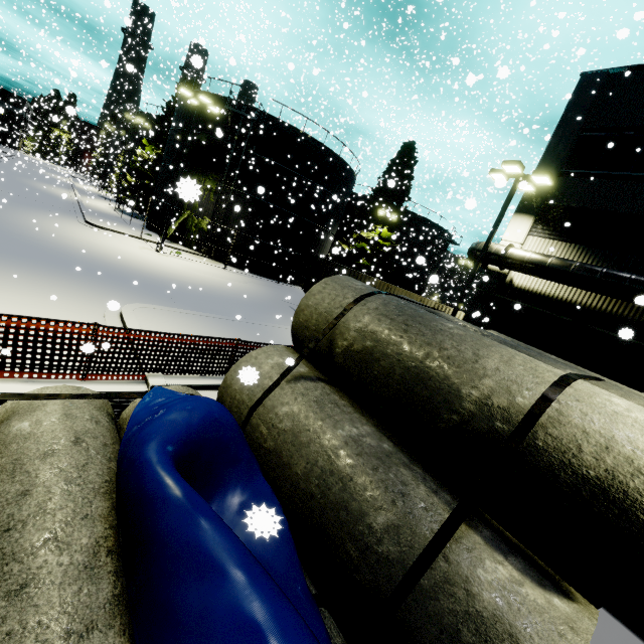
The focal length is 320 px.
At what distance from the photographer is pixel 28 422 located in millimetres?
2756

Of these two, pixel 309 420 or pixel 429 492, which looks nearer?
pixel 429 492

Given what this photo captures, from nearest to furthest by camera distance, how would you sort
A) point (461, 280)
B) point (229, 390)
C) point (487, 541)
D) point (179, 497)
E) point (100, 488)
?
1. point (179, 497)
2. point (100, 488)
3. point (487, 541)
4. point (229, 390)
5. point (461, 280)

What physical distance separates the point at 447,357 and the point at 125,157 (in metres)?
53.5

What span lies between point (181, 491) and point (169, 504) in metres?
0.09

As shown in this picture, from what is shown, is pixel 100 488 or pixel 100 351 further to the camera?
pixel 100 351

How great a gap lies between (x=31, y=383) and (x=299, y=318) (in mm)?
4941

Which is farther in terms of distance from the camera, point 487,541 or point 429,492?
point 429,492

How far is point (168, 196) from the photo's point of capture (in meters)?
27.8

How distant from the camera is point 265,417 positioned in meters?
5.07

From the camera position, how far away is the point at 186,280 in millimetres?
17781

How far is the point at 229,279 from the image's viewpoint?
73.6 feet

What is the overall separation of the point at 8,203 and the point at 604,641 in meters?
29.9

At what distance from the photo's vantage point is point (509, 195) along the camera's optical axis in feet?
45.1

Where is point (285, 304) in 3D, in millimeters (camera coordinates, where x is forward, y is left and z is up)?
(21547, 2458, 1178)

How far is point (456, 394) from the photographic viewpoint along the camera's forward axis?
397 cm

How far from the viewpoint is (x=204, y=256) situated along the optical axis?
27.0 metres

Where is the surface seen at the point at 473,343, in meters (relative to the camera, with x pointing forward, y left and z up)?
(4.43, -2.08, -0.30)

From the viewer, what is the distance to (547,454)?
322cm

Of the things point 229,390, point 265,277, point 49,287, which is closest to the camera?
point 229,390

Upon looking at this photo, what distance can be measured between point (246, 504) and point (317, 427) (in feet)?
7.01

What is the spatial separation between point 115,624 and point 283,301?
20.8m

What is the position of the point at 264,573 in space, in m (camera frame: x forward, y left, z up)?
(1.72, 0.31, -1.34)
